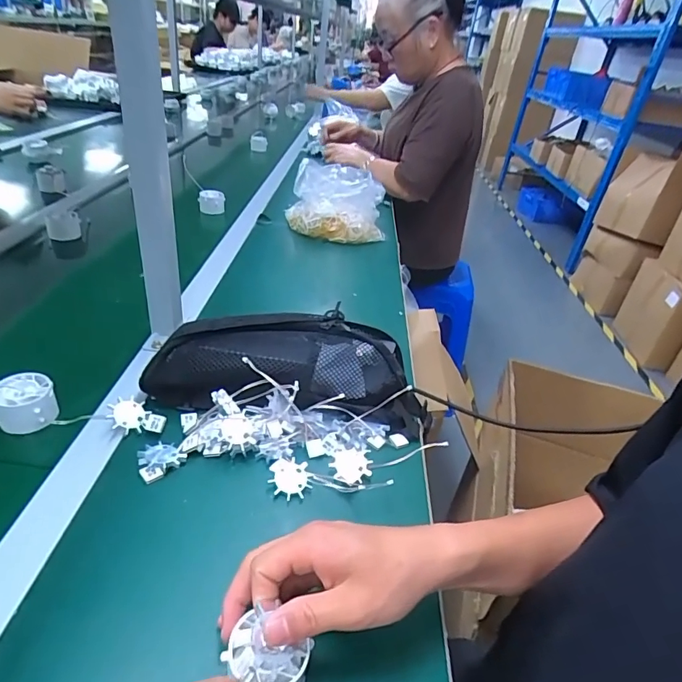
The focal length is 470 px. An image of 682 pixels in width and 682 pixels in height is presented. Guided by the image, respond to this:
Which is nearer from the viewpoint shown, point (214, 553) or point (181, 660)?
point (181, 660)

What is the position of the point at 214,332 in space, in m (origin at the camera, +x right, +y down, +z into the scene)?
(-0.134, -0.009, 0.496)

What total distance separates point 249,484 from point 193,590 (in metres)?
0.098

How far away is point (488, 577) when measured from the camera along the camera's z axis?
1.086 feet

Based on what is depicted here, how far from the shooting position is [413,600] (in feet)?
0.969

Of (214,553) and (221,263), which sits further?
(221,263)

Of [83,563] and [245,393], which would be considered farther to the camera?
[245,393]

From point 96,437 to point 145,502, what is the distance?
0.087m

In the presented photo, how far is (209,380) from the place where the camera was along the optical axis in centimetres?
48.0

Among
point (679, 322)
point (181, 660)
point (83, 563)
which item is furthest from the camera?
point (679, 322)

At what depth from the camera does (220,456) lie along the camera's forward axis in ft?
1.460

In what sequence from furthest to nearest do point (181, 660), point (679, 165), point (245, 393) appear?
point (679, 165), point (245, 393), point (181, 660)

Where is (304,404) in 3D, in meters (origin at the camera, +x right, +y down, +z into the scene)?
(-0.038, 0.067, 0.496)

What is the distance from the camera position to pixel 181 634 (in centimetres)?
33.1

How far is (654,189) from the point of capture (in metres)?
2.169

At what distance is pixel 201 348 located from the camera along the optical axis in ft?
1.606

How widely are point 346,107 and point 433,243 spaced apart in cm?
80.4

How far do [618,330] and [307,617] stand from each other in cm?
233.7

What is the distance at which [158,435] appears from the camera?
17.67 inches

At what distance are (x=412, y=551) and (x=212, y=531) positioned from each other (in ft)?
0.597

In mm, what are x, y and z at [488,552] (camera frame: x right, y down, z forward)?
(102, 146, 323)

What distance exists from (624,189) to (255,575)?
2.686 metres

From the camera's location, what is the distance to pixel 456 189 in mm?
1225
